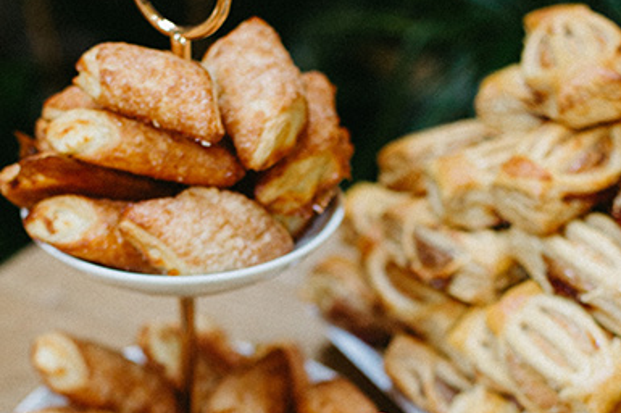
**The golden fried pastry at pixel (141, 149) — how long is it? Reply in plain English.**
Approximately 9.5 cm.

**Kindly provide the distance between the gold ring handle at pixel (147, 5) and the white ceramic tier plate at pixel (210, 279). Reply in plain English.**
They're about 14.0 cm apart.

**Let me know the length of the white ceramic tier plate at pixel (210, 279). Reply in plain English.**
Around 14.0 cm long.

